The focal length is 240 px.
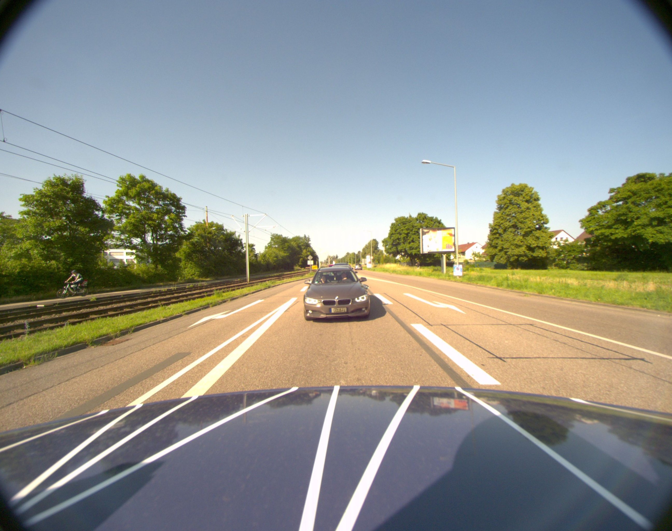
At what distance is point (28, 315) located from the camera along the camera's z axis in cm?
1011

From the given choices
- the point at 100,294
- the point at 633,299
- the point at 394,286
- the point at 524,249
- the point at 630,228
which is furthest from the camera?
the point at 524,249

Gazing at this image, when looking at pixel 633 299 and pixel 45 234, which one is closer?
pixel 633 299

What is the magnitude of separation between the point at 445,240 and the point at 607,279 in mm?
12518

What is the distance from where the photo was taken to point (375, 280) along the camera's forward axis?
22270mm

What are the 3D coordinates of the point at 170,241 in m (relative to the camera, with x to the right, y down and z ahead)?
(-20.02, -3.22, 28.25)

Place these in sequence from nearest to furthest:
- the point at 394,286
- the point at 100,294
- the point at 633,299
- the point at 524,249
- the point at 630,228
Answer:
the point at 633,299, the point at 394,286, the point at 100,294, the point at 630,228, the point at 524,249

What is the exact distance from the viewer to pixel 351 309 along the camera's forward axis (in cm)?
564

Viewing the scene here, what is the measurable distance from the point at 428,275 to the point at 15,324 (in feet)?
85.7

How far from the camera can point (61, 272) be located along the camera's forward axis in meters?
17.8

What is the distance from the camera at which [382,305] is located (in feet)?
30.3

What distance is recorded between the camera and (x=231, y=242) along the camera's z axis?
1604 inches

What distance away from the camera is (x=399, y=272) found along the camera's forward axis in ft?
110

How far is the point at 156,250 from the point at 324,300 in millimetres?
27853

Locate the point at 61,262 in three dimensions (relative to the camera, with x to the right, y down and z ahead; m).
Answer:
(-20.90, -0.44, 17.87)

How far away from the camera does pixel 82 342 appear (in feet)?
18.0

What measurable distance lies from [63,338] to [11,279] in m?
16.9

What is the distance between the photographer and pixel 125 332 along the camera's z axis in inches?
246

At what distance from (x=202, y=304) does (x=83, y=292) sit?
512 inches

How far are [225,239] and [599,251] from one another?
5747cm

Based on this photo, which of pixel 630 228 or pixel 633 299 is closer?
pixel 633 299

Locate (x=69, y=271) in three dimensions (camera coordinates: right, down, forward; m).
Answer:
(-20.92, 0.24, 18.40)
